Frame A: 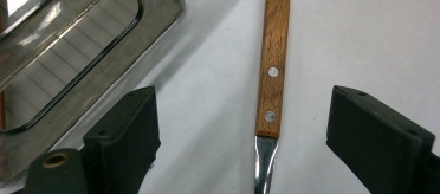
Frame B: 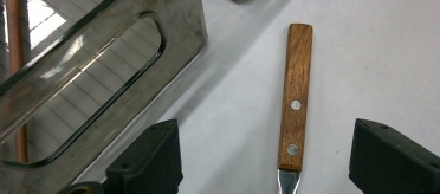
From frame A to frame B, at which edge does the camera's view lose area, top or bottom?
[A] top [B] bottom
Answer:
[B]
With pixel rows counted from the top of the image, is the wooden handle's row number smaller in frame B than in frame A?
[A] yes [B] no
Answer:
[B]
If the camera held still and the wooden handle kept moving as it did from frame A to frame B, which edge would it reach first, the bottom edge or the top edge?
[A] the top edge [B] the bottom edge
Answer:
[B]
